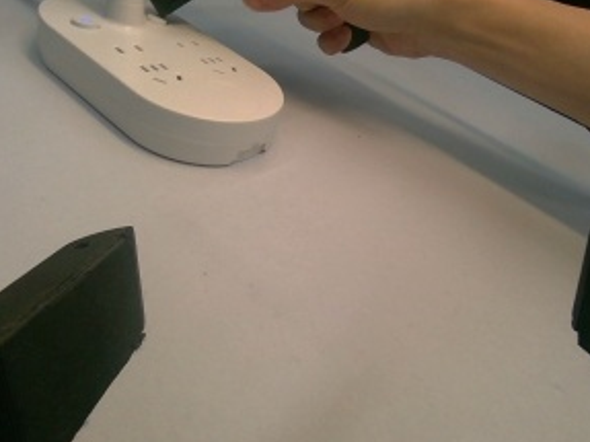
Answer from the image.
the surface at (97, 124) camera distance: 25.5 centimeters
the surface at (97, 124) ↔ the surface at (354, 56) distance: 30.0 centimeters
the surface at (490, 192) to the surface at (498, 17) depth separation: 5.6 centimeters
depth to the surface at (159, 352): 16.5 centimeters
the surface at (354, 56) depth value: 46.8 centimeters
